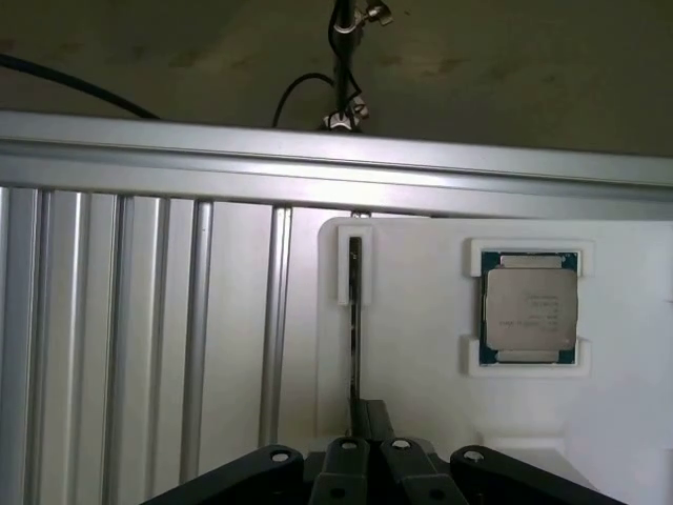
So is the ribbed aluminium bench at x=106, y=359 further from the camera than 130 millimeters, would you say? Yes
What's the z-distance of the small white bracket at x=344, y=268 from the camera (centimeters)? 18.2 centimeters
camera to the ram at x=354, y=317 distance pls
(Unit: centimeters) 19.2 centimeters
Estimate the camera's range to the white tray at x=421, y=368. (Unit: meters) 0.202 meters
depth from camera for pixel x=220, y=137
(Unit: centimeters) 20.9 centimeters
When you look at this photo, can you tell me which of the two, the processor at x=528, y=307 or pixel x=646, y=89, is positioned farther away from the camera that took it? Pixel x=646, y=89
